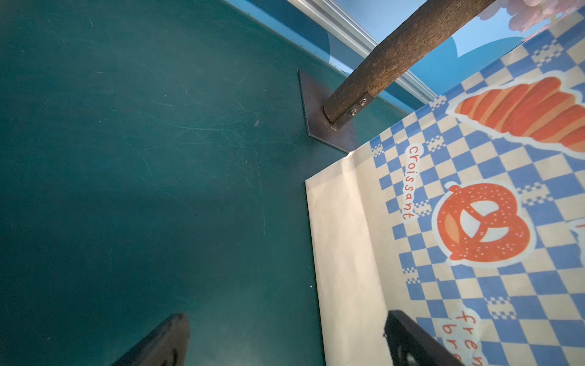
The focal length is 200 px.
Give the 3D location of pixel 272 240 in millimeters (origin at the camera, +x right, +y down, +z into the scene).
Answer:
(-17, 46, 219)

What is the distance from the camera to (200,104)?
226 millimetres

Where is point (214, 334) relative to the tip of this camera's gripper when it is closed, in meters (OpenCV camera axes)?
(-0.058, 0.052, 0.065)

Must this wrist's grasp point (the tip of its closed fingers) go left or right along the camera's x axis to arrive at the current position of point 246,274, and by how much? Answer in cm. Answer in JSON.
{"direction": "left", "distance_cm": 3.8}

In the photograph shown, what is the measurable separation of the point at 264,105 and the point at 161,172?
164mm

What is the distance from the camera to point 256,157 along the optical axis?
245mm

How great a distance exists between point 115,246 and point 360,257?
197 mm

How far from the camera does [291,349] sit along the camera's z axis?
7.54 inches

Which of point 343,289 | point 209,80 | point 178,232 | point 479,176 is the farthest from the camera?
point 209,80

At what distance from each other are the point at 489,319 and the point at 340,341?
0.380 ft

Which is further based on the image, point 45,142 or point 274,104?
point 274,104

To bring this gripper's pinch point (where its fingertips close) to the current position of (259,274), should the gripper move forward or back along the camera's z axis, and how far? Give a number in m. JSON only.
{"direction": "forward", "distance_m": 0.103}

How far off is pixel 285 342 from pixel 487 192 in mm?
194

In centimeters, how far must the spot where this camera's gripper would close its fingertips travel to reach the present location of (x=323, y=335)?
14.8

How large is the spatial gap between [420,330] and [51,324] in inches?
7.50

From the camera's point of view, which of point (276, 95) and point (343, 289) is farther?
point (276, 95)

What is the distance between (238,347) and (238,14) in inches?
16.35

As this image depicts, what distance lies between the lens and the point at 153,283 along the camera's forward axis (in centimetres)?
15.0

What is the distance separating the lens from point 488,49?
0.573 metres

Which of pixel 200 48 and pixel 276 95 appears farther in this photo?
pixel 276 95

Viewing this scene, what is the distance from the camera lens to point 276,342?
0.186 metres

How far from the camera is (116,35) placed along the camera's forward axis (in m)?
0.199

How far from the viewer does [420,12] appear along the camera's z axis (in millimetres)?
249

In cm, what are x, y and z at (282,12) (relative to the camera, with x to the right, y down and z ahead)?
(-0.9, -29.4, 35.1)

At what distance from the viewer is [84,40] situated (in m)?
0.180

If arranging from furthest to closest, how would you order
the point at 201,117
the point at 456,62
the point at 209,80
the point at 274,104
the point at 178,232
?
the point at 456,62, the point at 274,104, the point at 209,80, the point at 201,117, the point at 178,232

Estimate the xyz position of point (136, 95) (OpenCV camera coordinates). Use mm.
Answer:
(-141, -86, 189)
